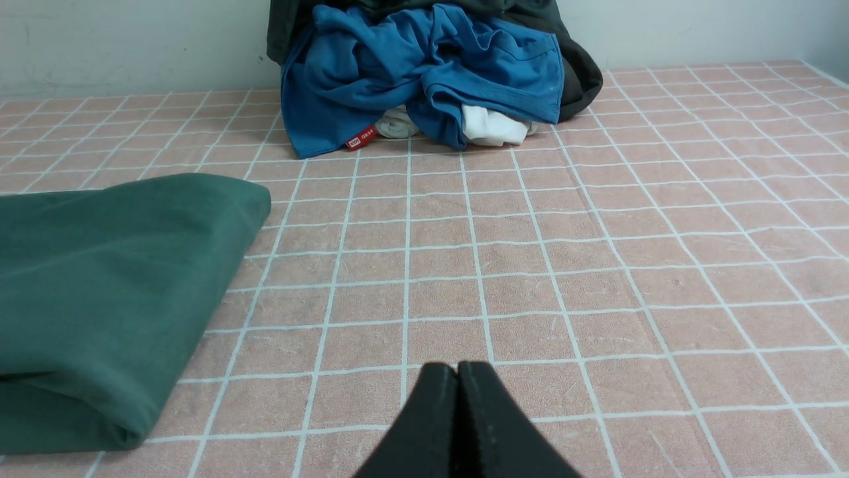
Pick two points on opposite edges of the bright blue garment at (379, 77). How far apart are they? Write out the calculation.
True span ≈ 26.8 cm
Endpoints: (281, 83), (563, 67)
Apparent span = √((563 - 281)² + (83 - 67)²) = 282 px
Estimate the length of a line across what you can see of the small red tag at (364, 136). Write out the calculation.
True span ≈ 3.2 cm
Endpoints: (348, 148), (375, 129)
Apparent span = √((375 - 348)² + (148 - 129)²) = 33 px
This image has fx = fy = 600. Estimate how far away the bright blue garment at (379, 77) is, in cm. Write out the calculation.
Depth = focal length × true span / apparent span = 600 × 26.8 / 282 = 57.0 cm
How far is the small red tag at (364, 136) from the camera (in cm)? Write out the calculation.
Depth = focal length × true span / apparent span = 600 × 3.2 / 33 = 58.2 cm
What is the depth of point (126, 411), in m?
0.285
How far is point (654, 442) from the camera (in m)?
0.293
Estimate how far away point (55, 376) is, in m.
0.279
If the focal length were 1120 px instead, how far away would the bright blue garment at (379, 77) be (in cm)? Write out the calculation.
Depth = focal length × true span / apparent span = 1120 × 26.8 / 282 = 106.4 cm
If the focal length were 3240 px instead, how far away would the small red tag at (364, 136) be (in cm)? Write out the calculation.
Depth = focal length × true span / apparent span = 3240 × 3.2 / 33 = 314.2 cm
